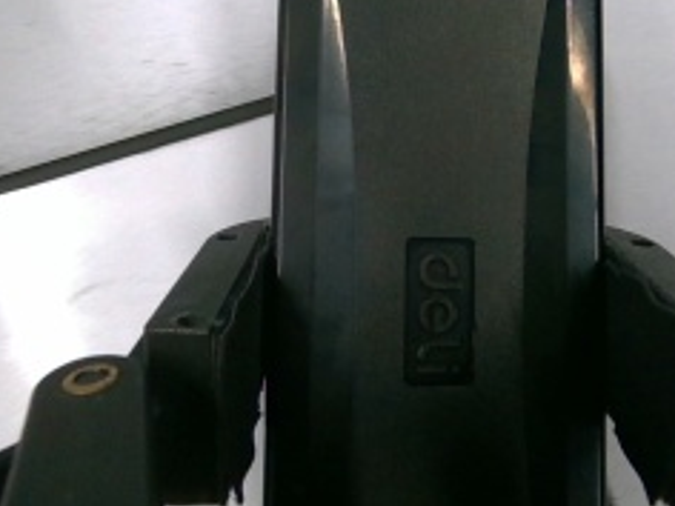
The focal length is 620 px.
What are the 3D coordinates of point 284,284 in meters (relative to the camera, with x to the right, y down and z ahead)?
(-0.007, 0.004, 0.080)

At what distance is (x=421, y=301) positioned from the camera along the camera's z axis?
79 mm

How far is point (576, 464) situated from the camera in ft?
0.259

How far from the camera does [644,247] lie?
3.28 inches

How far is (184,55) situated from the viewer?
0.399ft

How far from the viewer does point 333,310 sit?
7.9 cm

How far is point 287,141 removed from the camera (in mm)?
80

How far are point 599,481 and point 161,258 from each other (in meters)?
0.081

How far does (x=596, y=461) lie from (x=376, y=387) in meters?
0.030

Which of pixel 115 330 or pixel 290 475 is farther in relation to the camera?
pixel 115 330

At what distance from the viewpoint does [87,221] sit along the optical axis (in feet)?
0.382

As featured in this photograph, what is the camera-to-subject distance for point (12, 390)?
0.376ft

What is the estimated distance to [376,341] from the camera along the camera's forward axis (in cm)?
7.9

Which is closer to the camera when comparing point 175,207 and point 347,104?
point 347,104

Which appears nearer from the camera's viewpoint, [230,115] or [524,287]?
[524,287]

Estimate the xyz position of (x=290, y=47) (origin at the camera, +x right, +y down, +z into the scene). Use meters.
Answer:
(-0.006, -0.027, 0.080)

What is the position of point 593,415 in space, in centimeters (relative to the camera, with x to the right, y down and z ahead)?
(3.3, 2.1, 7.9)

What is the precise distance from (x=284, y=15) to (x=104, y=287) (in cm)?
6.3

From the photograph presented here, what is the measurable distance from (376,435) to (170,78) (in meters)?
0.080

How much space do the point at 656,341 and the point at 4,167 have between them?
0.114 meters

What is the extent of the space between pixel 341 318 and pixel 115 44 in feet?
0.255
